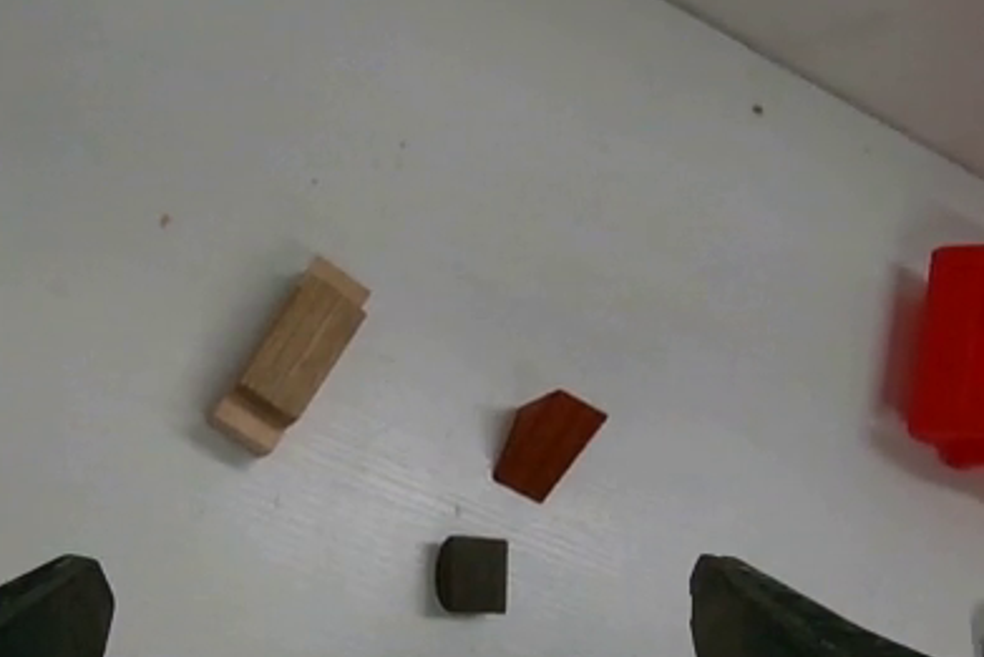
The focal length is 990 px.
Which is nearer to bumping into the bottom border of the picture: the reddish-brown arch block at x=552, y=429 or the dark brown block at x=471, y=565?
A. the dark brown block
B. the reddish-brown arch block
Answer: A. the dark brown block
If a horizontal line sweeps up the photo from its bottom edge, which would it touch first, the reddish-brown arch block at x=552, y=429 or the dark brown block at x=471, y=565?
A. the dark brown block
B. the reddish-brown arch block
Answer: A. the dark brown block
